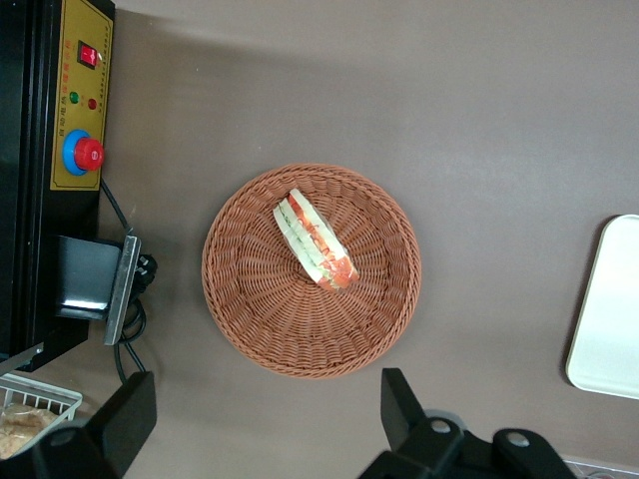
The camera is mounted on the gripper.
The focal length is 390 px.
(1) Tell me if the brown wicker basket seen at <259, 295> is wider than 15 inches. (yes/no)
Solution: No
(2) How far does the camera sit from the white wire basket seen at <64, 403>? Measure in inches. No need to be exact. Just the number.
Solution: 23
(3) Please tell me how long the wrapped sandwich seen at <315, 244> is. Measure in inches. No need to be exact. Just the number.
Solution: 6
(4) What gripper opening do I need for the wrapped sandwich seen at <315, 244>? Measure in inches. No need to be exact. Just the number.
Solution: 2
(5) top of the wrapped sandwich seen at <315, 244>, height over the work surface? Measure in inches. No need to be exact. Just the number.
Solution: 4
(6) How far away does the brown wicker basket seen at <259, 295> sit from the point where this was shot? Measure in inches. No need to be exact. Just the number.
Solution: 22
